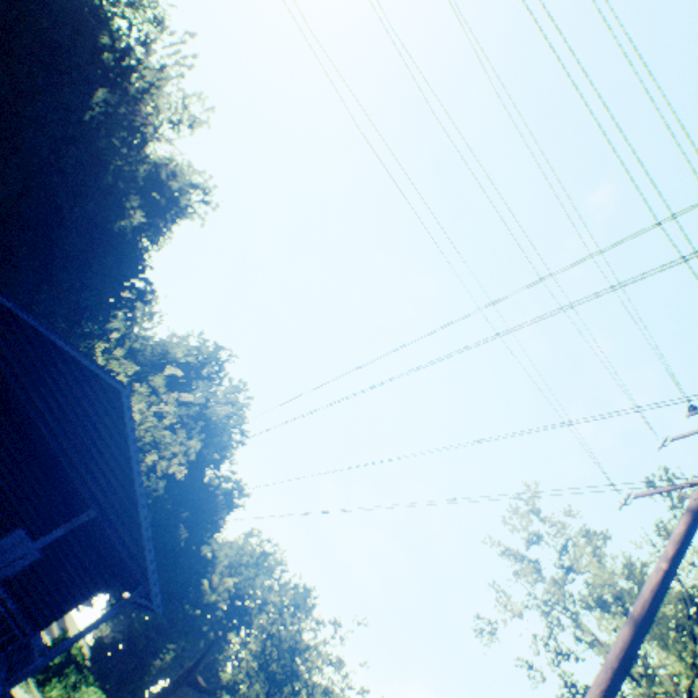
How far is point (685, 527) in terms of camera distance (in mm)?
5812

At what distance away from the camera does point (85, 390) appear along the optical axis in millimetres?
15019

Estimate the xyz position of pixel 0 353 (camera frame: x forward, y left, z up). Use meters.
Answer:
(14.32, 8.82, -0.23)

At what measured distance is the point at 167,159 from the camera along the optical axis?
210 ft

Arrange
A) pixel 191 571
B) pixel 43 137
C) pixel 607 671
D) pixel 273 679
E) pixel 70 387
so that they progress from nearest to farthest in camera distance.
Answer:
pixel 607 671 < pixel 70 387 < pixel 43 137 < pixel 273 679 < pixel 191 571

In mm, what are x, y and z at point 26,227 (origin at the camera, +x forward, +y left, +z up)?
(43925, 24605, 8997)

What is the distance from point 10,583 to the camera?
16844 millimetres

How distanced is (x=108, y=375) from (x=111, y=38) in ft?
148

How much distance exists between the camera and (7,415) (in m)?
18.1

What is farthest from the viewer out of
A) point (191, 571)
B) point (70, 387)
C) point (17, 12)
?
point (191, 571)

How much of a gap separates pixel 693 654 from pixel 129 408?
48.7ft

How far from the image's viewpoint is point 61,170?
41983 millimetres

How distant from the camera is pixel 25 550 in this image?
13.2m

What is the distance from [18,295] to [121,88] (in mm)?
22300

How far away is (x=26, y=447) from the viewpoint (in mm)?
18233

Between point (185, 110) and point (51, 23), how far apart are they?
1801 centimetres

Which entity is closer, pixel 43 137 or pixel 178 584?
pixel 43 137

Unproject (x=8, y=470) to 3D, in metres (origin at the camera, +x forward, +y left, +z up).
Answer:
(17.78, 10.93, -4.09)

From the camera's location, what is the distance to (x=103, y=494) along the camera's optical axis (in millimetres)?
14417

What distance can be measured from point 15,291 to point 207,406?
28.5m

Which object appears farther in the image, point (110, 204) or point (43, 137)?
point (110, 204)

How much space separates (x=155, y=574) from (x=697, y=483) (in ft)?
42.6

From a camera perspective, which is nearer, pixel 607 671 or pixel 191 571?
pixel 607 671
